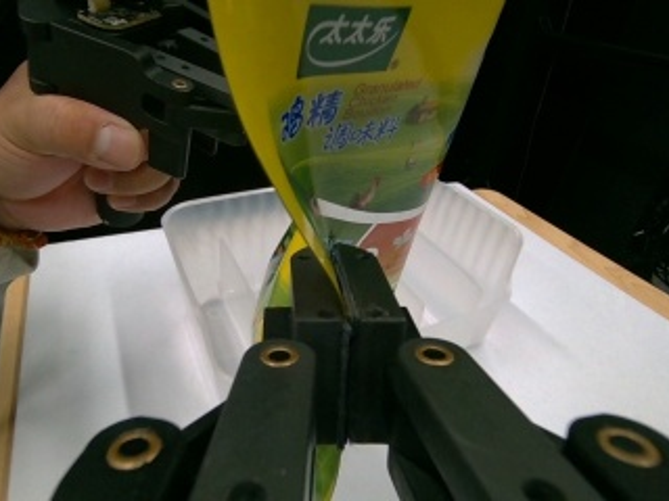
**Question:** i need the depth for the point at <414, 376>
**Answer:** 6.7 cm.

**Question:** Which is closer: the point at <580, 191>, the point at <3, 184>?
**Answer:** The point at <3, 184>.

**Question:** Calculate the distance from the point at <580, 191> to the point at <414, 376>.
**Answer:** 155.7 cm.

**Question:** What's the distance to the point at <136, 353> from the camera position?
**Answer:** 32.4 cm.

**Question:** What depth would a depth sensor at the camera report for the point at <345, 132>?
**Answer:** 8.8 cm.

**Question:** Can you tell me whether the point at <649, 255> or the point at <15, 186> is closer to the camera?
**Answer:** The point at <15, 186>.

